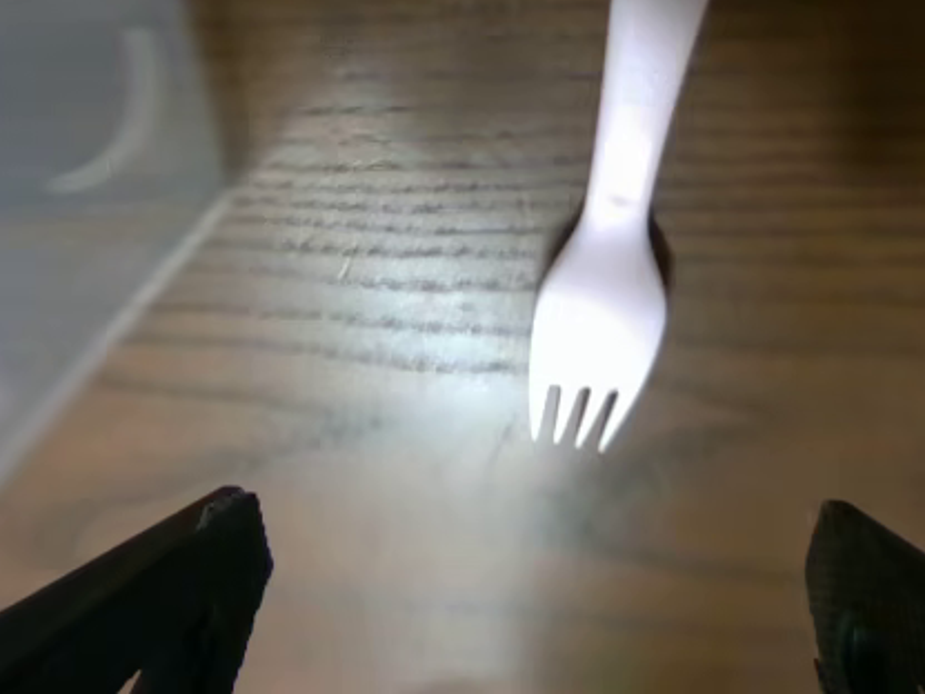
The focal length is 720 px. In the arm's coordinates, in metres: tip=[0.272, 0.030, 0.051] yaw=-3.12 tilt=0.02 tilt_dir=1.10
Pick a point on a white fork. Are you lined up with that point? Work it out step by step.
White fork: pixel (601, 312)
Going straight down, the gripper lands at: (531, 344)
Offset right in the picture ≈ 0.014 m
Offset up in the picture ≈ 0.009 m
Picture right, in the arm's axes = (cos(yaw), sin(yaw)) = (cos(-3.12), sin(-3.12)) = (-1.000, -0.022)
Picture up, in the arm's axes = (-sin(yaw), cos(yaw)) = (0.022, -1.000)
Move = offset right · picture right + offset up · picture up = 0.014 · (-1.000, -0.022) + 0.009 · (0.022, -1.000) = (-0.014, -0.009) m
Goal = tip + move = (0.272, 0.030) + (-0.014, -0.009) = (0.258, 0.021) m
Distance to move = √((-0.014)² + (-0.009)²) = 0.017 m
Lined up (within 0.02 m)? 0.017 < 0.02, so yes
